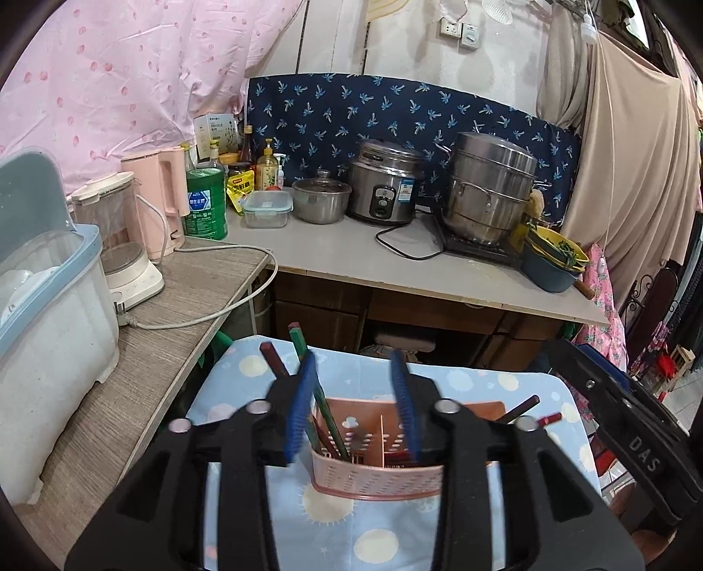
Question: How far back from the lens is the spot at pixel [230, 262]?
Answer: 20.9 inches

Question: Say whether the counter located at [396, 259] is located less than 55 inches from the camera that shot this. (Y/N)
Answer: Y

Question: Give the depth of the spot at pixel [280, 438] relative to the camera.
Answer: 2.6 inches

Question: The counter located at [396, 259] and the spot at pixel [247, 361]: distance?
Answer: 17.5 inches

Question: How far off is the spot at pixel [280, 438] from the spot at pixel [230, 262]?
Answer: 20.9 inches

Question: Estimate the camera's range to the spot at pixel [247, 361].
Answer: 16.1 inches

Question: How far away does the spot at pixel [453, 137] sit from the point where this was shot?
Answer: 34.9 inches

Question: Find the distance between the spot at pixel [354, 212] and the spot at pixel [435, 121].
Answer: 19.6 inches

